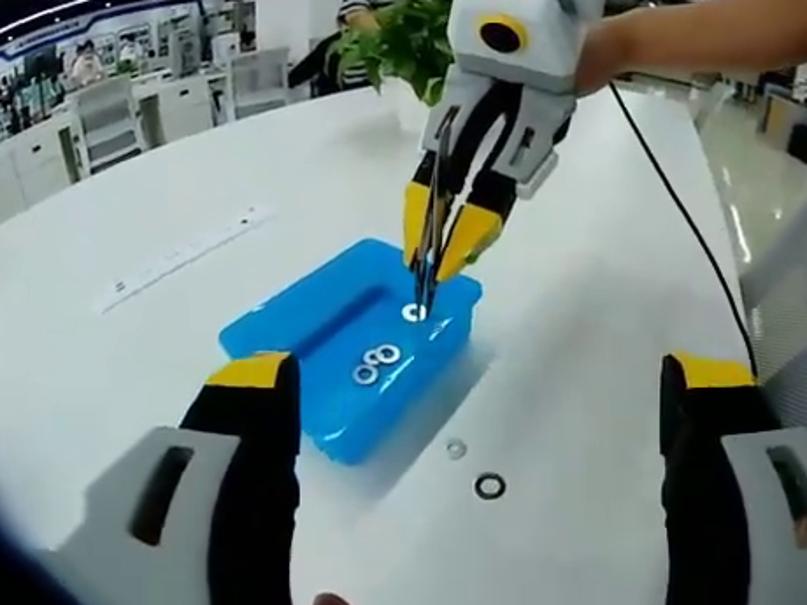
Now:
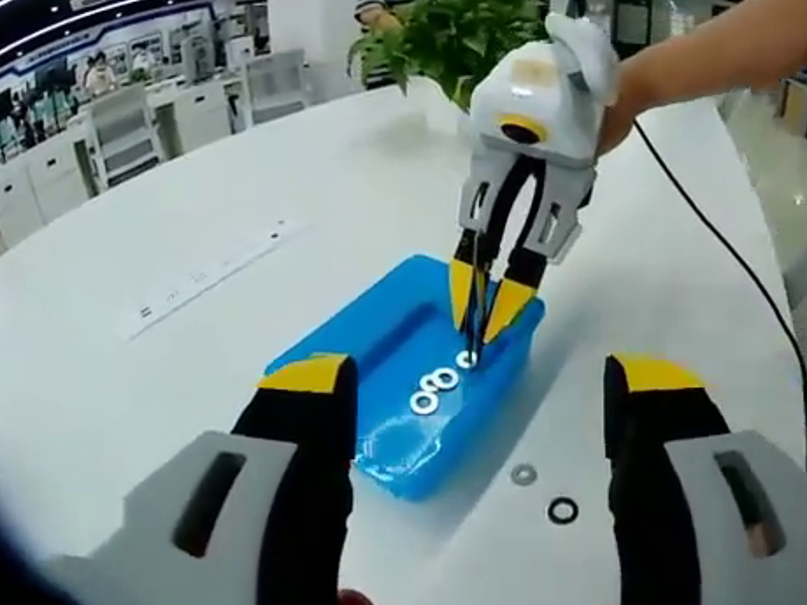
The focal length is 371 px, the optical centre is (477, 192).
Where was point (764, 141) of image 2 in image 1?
[744, 155]
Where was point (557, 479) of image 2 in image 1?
[485, 455]
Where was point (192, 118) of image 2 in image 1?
[175, 110]
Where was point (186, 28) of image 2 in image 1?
[175, 22]
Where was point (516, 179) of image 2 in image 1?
moved
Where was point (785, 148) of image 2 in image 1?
[765, 161]
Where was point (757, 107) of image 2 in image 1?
[737, 121]
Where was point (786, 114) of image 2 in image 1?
[768, 129]
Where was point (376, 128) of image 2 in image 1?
[350, 126]
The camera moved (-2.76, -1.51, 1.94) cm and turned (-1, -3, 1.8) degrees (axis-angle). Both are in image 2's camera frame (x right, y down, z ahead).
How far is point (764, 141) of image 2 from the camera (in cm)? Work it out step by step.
In image 1: (744, 155)
Lens distortion: too large to triangulate
Depth ≈ 351.1 cm
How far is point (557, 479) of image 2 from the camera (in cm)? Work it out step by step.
In image 1: (485, 455)
Lens distortion: too large to triangulate
Depth ≈ 17.5 cm
